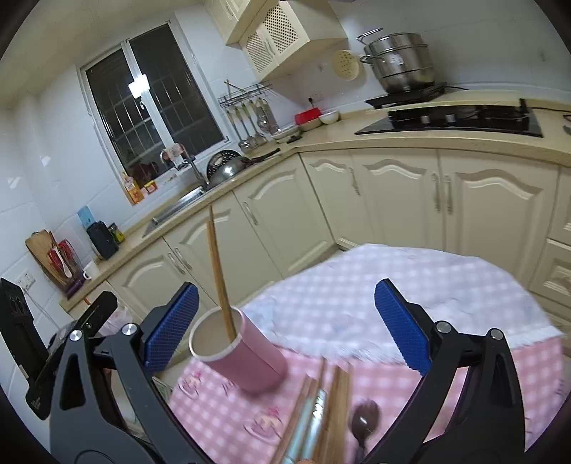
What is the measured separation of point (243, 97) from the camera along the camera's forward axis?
1.500m

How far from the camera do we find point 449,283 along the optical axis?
0.241m

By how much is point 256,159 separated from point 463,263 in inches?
44.66

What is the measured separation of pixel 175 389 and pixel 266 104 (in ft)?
5.979

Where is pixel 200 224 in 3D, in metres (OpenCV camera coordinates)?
(-0.435, 0.022, 1.040)

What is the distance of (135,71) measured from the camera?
1.109 meters

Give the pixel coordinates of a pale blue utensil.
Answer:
[315,423]

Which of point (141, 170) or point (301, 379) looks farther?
point (141, 170)

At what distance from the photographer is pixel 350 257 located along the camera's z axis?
387mm

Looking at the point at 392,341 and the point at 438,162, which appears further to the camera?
the point at 438,162

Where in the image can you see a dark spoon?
(366,421)

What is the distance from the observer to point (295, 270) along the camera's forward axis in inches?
54.57

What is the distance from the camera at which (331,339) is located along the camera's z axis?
0.867 ft

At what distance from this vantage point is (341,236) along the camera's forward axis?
1366 mm

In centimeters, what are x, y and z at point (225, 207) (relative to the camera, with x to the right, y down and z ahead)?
(-31.6, -6.2, 108.5)

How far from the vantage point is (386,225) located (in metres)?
0.931

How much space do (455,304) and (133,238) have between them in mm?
1464

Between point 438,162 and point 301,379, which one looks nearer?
point 301,379

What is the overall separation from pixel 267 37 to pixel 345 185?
112.2 centimetres
